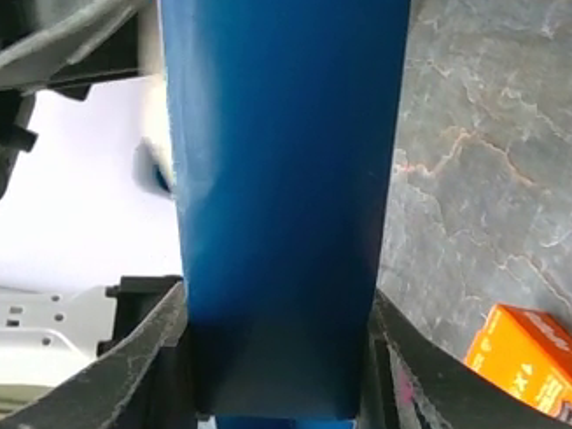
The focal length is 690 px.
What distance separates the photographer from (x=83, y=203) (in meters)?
0.79

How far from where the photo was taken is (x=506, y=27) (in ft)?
1.19

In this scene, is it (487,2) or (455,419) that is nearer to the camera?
(455,419)

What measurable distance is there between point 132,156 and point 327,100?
0.70 m

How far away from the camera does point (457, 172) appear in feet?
1.25

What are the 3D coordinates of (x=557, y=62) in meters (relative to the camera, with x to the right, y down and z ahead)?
(0.126, -0.071, 0.314)

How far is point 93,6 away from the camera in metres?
0.15

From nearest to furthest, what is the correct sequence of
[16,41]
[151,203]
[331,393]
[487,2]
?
[331,393]
[16,41]
[487,2]
[151,203]

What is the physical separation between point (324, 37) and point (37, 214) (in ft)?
2.47

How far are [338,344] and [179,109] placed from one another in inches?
1.89

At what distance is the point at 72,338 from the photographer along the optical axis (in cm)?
45.4

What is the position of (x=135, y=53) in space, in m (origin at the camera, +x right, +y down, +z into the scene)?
(-0.047, -0.050, 0.213)

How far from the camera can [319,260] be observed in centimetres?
10.5

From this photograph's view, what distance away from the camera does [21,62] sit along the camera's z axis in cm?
17.7

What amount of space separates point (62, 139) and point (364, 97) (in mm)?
699

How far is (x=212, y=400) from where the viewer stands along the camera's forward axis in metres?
0.12

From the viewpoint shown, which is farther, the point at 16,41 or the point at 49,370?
the point at 49,370

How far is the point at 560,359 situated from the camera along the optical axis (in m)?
0.25

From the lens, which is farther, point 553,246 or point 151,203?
point 151,203

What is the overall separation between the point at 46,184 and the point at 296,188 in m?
0.72

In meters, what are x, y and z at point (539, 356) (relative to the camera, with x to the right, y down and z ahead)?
(0.093, 0.052, 0.252)

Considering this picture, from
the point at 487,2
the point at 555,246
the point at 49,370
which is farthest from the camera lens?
the point at 49,370

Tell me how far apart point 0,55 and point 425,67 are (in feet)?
1.04
